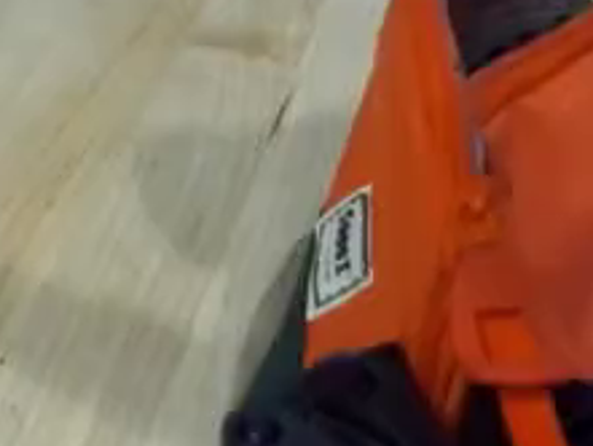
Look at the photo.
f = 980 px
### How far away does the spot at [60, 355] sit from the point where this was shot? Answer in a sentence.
The camera's distance to the spot at [60, 355] comes out to 26.0 cm.

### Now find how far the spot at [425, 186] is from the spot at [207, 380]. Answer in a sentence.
The segment joining the spot at [207, 380] and the spot at [425, 186] has a length of 10.0 cm.

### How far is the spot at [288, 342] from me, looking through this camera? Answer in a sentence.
In this image, the depth of the spot at [288, 342] is roughly 27.6 cm.

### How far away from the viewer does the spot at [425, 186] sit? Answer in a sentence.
Along the camera's viewing axis, the spot at [425, 186] is 19.2 cm out.

